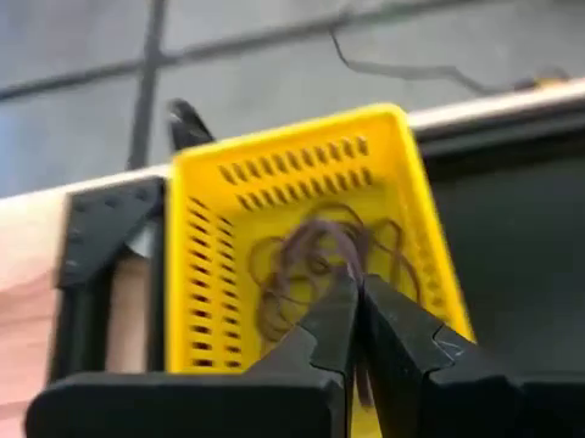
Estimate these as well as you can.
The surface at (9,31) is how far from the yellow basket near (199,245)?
About 228.7 cm

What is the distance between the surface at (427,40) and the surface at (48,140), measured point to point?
About 142.1 cm

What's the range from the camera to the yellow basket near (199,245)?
About 18.7 cm

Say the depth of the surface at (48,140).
About 155.5 cm

